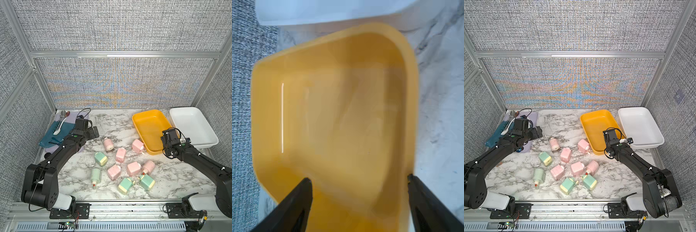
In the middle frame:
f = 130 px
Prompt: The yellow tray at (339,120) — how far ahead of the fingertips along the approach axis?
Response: Looks like 125mm.

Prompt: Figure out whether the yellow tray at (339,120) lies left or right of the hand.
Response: The yellow tray at (339,120)? left.

